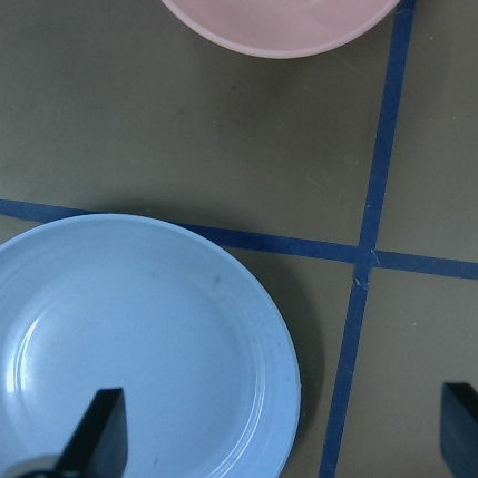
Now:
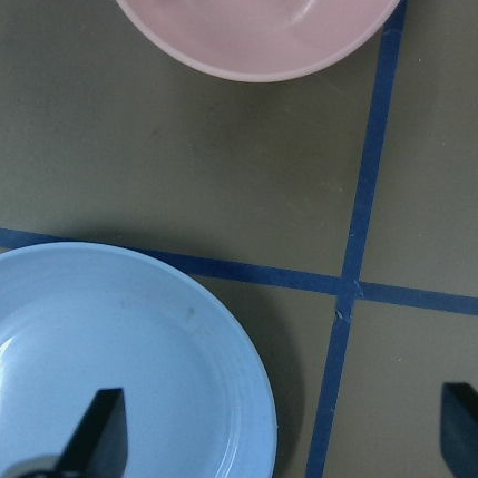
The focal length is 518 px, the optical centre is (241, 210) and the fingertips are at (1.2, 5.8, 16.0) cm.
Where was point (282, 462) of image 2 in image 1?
[305, 420]
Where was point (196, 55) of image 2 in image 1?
[221, 33]
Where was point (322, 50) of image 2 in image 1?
[340, 28]
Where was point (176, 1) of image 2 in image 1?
out of view
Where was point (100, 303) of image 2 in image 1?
[131, 273]
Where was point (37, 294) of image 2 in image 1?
[72, 265]
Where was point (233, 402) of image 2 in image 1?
[258, 365]
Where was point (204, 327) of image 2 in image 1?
[230, 294]
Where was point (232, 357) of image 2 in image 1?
[257, 322]
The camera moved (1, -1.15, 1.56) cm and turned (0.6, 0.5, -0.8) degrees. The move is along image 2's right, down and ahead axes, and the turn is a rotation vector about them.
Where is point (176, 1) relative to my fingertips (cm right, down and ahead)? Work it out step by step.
In image 1: out of view, so can't triangulate
Depth ≈ 24.3 cm
Right of the camera = (x - centre x) * depth / focal length = (176 - 241) * 24.3 / 518 = -3.0 cm
Down from the camera = (y - centre y) * depth / focal length = (1 - 210) * 24.3 / 518 = -9.8 cm
Offset = (right, down, depth) - fingertips = (-3.0, -9.8, 24.3) - (1.2, 5.8, 16.0) = (-4.2, -15.6, 8.3) cm
Between the fingers? no
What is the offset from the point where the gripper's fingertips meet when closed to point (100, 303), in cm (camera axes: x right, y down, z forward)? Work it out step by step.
In image 1: (131, 273)
Lens distortion: small
Without the rotation = (131, 273) rotated by (-0.6, -0.5, 0.8) degrees = (125, 277)
Shift in y = 277 - 303 = -26 px
Pixels from centre = 277 - 210 = 67 px
Depth = (focal length * move down - pixels from centre * move ahead) / shift = (518 * (-1.15) - 67 * 1.56) / (-26) = (-595.7 - 104.52) / (-26) = -700.22 / (-26) = 26.9 cm
Right of the camera = (x - centre x) * depth / focal length = (100 - 241) * 26.9 / 518 = -7.3 cm
Down from the camera = (y - centre y) * depth / focal length = (303 - 210) * 26.9 / 518 = 4.8 cm
Offset = (right, down, depth) - fingertips = (-7.3, 4.8, 26.9) - (1.2, 5.8, 16.0) = (-8.5, -1.0, 10.9) cm
Between the fingers? no
